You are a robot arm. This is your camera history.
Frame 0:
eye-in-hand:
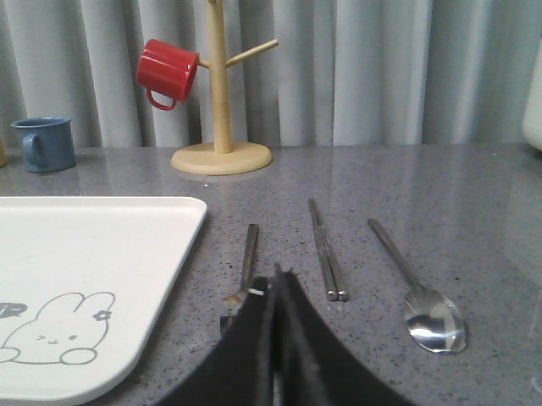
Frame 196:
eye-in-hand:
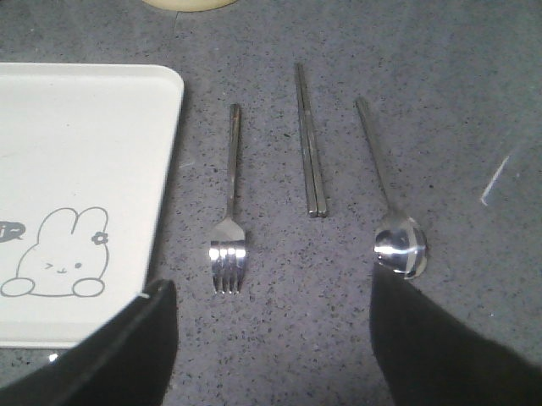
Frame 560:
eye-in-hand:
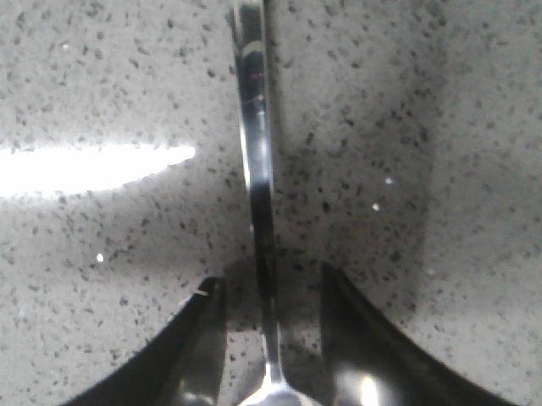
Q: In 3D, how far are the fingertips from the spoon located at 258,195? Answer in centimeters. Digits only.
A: 3.2
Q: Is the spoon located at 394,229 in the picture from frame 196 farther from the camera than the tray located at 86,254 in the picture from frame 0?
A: Nope
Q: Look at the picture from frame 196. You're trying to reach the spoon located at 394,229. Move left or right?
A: right
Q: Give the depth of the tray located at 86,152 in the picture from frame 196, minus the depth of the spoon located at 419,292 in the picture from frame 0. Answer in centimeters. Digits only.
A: 6.0
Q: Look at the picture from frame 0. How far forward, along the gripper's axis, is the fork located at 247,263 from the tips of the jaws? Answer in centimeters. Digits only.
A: 19.4
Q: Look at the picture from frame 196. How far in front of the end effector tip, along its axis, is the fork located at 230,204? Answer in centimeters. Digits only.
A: 19.6
